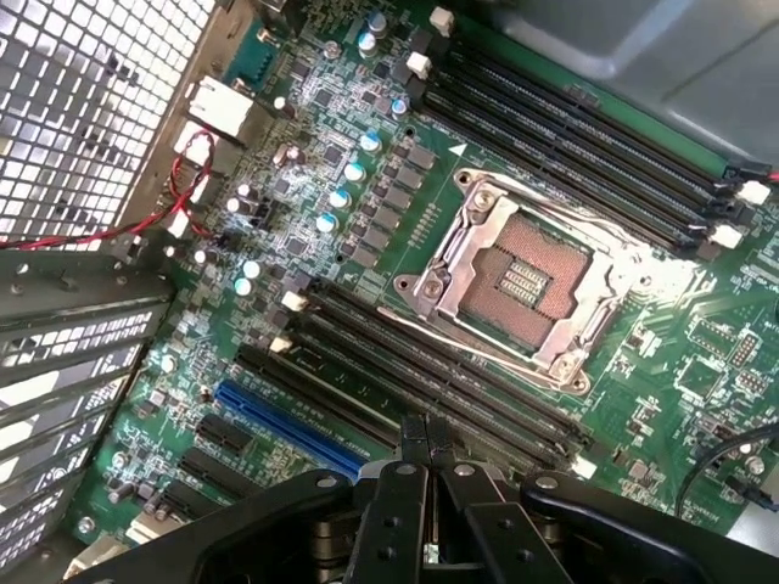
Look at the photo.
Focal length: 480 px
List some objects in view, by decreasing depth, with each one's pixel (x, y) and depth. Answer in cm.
black memory slot: [185, 501], 23.5 cm
black memory slot: [214, 473], 23.3 cm
black memory slot: [212, 427], 22.9 cm
black memory slot: [353, 341], 22.8 cm
black memory slot: [420, 399], 22.8 cm
blue expansion slot: [231, 394], 22.7 cm
black memory slot: [385, 338], 22.5 cm
black memory slot: [323, 292], 22.4 cm
black memory slot: [317, 394], 22.3 cm
green computer motherboard: [688, 359], 21.5 cm
black memory slot: [497, 113], 21.1 cm
black memory slot: [639, 222], 20.8 cm
black memory slot: [643, 179], 20.7 cm
black memory slot: [589, 119], 20.7 cm
black cable: [769, 431], 18.8 cm

